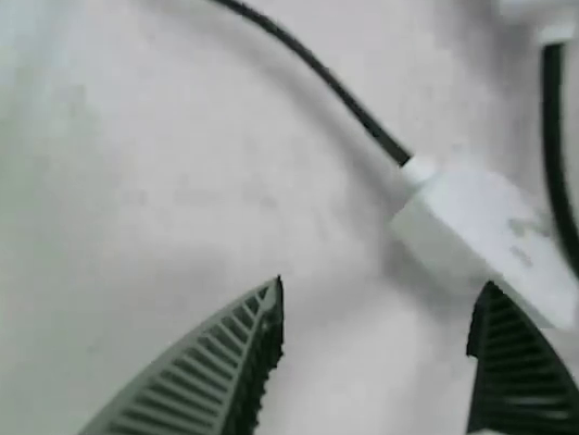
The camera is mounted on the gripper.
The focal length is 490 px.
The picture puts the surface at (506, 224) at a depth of 13.9 cm.
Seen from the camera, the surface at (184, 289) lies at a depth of 17.0 cm.
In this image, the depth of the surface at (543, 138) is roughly 13.1 cm.
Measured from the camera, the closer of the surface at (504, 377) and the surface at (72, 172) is the surface at (504, 377).
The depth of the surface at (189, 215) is 16.5 cm.
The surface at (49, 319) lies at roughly 18.4 cm from the camera.
